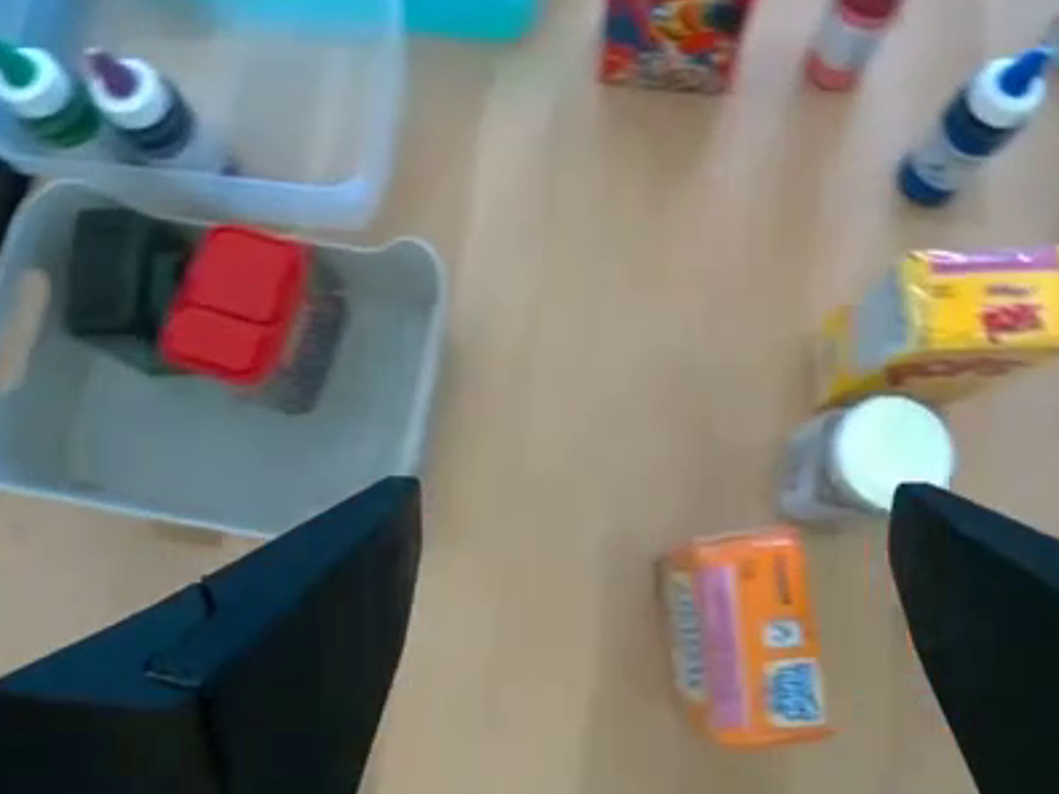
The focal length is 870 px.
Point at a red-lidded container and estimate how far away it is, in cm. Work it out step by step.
Position in the image: (252, 330)
Edges: (231, 383), (289, 242)
Size in the image = √((289 − 231)² + (383 − 242)²) = 152 px
Physical size ≈ 6.5 cm
Distance = focal length × physical size / size in the image = 870 × 6.5 / 152 = 37.2 cm
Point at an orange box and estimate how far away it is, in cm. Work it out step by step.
Position in the image: (734, 581)
Edges: (727, 535), (759, 746)
Size in the image = √((759 − 727)² + (746 − 535)²) = 213 px
Physical size ≈ 7.1 cm
Distance = focal length × physical size / size in the image = 870 × 7.1 / 213 = 29.0 cm
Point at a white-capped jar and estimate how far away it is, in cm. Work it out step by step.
Position in the image: (870, 447)
Edges: (843, 409), (880, 518)
Size in the image = √((880 − 843)² + (518 − 409)²) = 115 px
Physical size ≈ 4.4 cm
Distance = focal length × physical size / size in the image = 870 × 4.4 / 115 = 33.3 cm
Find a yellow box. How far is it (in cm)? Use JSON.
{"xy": [972, 314], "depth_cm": 32.8}
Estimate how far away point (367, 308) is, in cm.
45.4
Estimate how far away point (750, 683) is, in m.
0.29
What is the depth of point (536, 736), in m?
0.41
